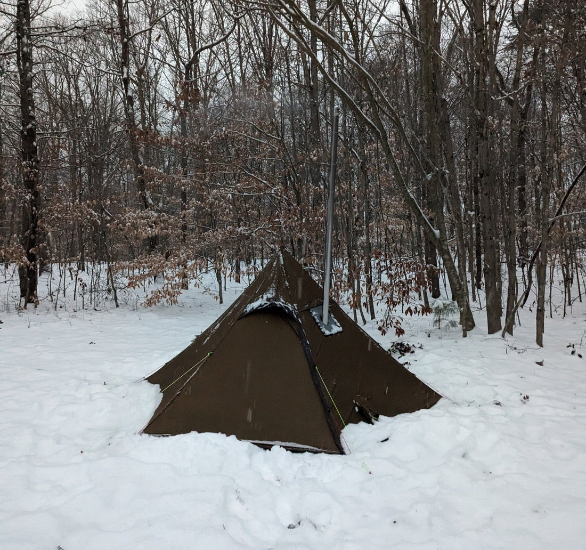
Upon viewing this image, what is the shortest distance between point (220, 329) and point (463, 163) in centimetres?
1258

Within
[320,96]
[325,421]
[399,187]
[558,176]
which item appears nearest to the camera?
[325,421]

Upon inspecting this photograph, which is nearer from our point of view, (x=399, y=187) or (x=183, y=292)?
(x=399, y=187)

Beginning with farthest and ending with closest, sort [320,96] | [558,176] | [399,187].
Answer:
[320,96], [558,176], [399,187]

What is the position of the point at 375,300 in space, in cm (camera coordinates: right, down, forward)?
(249, 76, 1106)

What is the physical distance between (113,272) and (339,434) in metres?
7.72

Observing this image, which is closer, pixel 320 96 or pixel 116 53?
pixel 320 96

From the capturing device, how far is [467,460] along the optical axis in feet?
9.57

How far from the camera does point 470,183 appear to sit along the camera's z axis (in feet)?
32.0

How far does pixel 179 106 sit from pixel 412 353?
6.35m

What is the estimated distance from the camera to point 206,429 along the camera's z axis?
3.22 metres

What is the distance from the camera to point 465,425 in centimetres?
330

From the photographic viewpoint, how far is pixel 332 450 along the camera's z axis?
304 centimetres

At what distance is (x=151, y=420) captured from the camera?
10.8 feet

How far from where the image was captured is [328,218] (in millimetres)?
3506

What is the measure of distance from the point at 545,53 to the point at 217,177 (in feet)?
21.0

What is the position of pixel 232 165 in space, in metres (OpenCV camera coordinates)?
(-1.29, -2.32, 7.79)

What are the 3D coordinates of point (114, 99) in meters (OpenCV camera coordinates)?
(-7.52, -7.36, 15.48)

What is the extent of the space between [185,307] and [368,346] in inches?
322

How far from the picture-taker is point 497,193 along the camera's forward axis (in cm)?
1130

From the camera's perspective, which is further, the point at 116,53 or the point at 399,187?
the point at 116,53

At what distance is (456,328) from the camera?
659 centimetres

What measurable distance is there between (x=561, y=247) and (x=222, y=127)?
809cm
